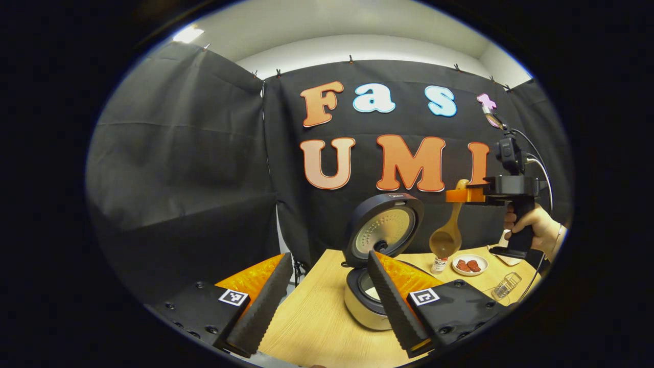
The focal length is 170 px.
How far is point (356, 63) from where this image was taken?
72.6 cm

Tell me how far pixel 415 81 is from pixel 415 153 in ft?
1.647

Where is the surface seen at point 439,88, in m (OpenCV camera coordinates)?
(0.638, -0.624, 0.596)

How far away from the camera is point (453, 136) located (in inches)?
24.34

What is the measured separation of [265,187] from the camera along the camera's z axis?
0.902 m

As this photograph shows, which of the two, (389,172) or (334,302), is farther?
(389,172)

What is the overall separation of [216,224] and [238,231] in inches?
5.46

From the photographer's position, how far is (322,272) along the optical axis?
2.034 feet

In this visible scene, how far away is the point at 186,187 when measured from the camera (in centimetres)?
42.9

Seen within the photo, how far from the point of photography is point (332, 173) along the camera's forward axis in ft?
2.785

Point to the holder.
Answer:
(504, 288)

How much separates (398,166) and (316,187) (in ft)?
1.507

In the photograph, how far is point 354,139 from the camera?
78.0cm

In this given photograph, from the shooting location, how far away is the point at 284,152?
3.053 feet

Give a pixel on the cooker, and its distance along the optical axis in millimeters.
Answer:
(364, 306), 264 millimeters

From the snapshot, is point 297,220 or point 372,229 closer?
point 372,229

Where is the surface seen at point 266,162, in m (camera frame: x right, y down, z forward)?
(-0.365, -0.162, 0.937)

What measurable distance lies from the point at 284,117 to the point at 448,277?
50.25 inches

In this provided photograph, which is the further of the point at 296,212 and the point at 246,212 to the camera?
the point at 296,212
